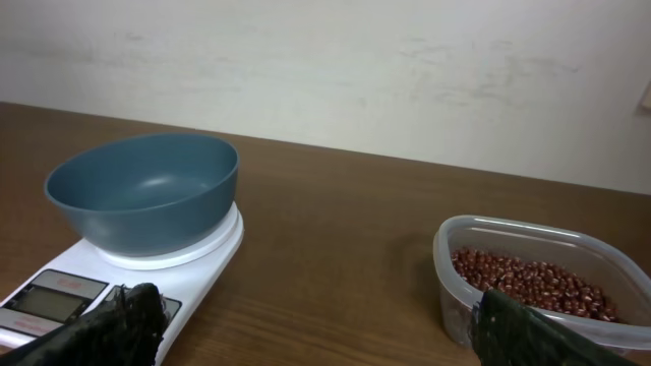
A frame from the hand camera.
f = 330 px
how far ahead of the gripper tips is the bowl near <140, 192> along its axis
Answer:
0.270 m
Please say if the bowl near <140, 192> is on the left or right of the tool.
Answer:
Left
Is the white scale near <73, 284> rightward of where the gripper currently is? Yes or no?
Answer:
No
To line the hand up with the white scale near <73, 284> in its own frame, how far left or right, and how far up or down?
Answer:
Left: 0.221 m; down: 0.131 m
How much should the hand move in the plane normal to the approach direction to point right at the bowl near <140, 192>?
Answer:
Left: 0.214 m; down: 0.099 m
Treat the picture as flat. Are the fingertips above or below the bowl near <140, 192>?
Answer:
Below
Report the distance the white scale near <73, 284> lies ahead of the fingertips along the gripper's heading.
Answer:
0.152 m
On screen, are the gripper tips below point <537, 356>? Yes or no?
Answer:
No
